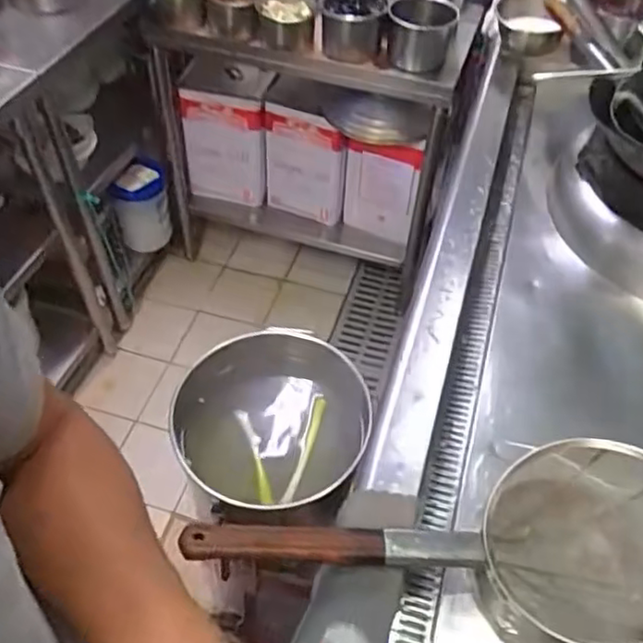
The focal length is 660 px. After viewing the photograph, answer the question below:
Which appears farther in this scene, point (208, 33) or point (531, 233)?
point (208, 33)

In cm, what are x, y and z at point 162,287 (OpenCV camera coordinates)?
(-47.1, -10.0, 193.7)

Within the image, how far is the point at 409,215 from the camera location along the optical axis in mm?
1738

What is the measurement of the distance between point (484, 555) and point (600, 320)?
1.424 feet

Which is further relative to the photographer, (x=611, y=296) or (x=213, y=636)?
(x=611, y=296)

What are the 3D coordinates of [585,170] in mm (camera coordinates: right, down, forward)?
(444, -255, 1105)

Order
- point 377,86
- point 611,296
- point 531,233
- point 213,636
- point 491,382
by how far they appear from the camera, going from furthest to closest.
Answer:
point 377,86, point 531,233, point 611,296, point 491,382, point 213,636

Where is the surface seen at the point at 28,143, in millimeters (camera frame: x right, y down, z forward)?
(-600, -364, 1342)

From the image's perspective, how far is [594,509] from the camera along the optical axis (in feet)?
2.571

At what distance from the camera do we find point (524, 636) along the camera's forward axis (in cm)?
72.2

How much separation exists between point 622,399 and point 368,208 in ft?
3.306

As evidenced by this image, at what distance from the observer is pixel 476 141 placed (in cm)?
148.1

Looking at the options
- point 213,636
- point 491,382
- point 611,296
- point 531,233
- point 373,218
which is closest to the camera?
point 213,636

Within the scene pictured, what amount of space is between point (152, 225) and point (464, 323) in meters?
1.110

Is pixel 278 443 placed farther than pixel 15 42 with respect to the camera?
No

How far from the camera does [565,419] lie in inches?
35.53

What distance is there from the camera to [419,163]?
161.9 centimetres

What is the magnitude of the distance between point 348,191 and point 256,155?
0.275 meters

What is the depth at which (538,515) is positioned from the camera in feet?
2.552

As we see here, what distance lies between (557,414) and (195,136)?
4.296ft

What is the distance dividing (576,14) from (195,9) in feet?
2.622

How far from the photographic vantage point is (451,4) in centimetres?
143.7

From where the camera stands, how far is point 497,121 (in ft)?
4.522
